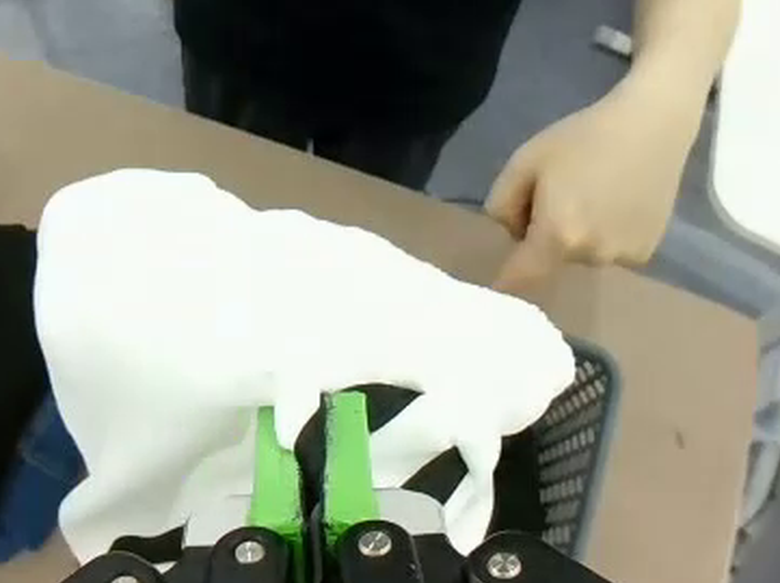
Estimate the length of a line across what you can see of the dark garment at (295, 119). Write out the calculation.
True size ≈ 31.4 cm
Opposite edges: (183, 87), (434, 160)
Apparent size = √((434 - 183)² + (160 - 87)²) = 261 px
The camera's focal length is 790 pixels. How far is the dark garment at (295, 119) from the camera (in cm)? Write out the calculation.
Distance from the camera = focal length · true size / apparent size = 790 · 31.4 / 261 = 95.0 cm
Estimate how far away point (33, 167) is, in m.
0.660
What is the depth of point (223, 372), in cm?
15.2
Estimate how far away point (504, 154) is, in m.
1.809
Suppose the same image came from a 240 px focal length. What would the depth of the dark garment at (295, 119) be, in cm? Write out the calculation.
Distance from the camera = focal length · true size / apparent size = 240 · 31.4 / 261 = 28.9 cm
